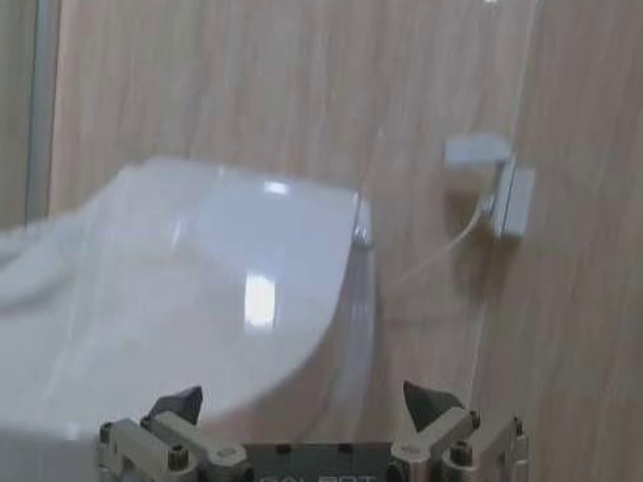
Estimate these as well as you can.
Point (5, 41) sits 87 cm from the camera.
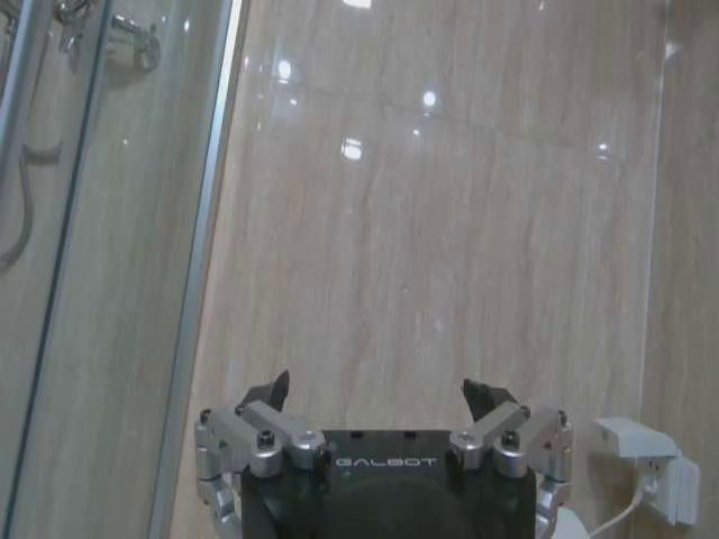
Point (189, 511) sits 71 cm from the camera.
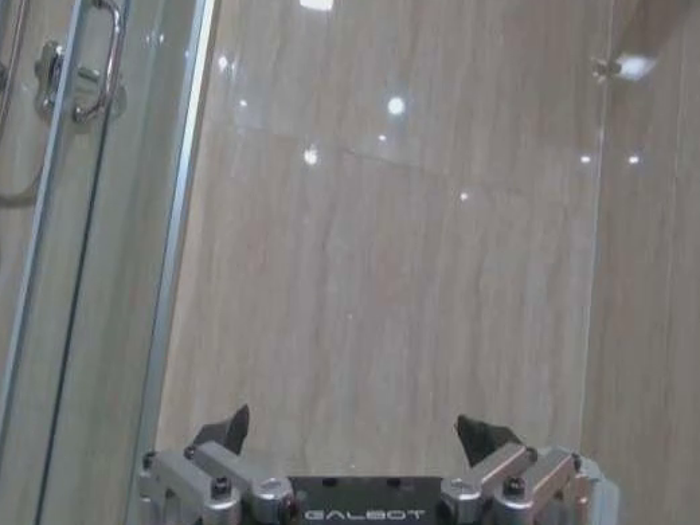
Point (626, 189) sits 110 cm from the camera.
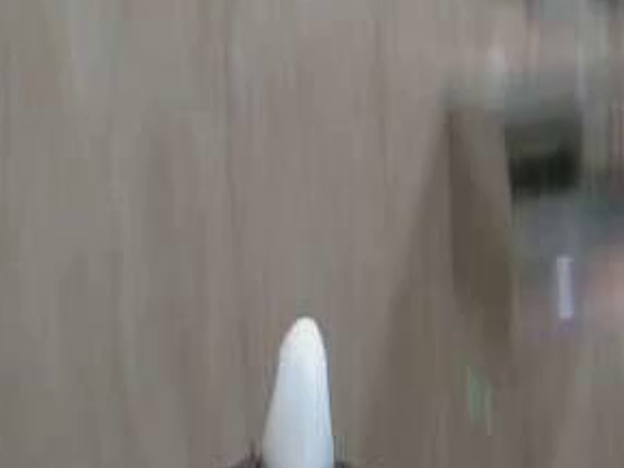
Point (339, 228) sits 54 cm from the camera.
